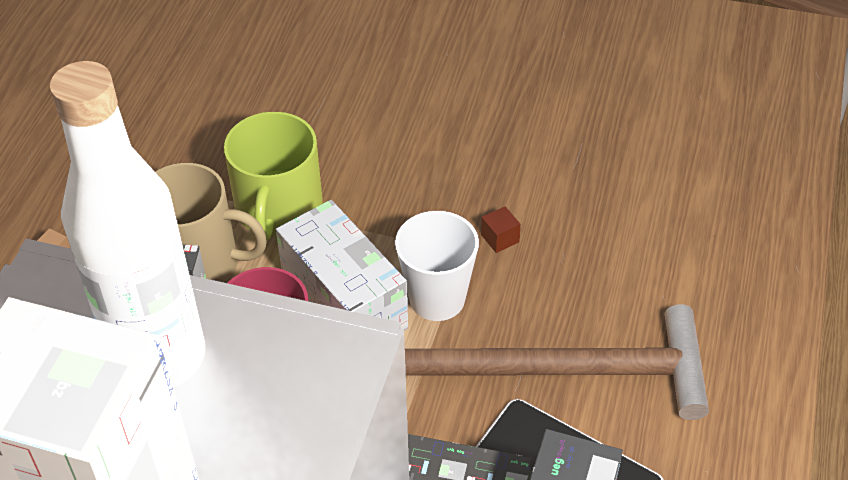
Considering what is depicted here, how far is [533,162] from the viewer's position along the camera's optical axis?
138.1 cm

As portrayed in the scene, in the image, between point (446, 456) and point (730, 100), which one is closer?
point (446, 456)

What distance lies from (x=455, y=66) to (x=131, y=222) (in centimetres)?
82.5

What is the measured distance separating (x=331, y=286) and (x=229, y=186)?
0.238m

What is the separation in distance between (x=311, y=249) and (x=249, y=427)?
1.417 feet

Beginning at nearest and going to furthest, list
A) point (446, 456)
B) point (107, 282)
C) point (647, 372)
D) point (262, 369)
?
point (107, 282) < point (262, 369) < point (446, 456) < point (647, 372)

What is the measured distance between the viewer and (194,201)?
50.52 inches

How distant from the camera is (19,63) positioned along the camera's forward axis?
4.886 feet

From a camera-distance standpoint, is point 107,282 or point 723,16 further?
point 723,16

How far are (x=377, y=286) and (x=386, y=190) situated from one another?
200mm

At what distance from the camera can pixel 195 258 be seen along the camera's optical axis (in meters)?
1.181

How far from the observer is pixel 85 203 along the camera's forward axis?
0.691 meters

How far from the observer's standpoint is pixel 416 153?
4.565ft

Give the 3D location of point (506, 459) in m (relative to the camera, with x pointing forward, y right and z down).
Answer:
(1.063, 0.067, 0.178)

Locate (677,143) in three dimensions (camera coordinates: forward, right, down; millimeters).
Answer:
(1397, 270, -103)

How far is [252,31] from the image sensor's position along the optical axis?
1521mm

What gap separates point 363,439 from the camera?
2.572 feet
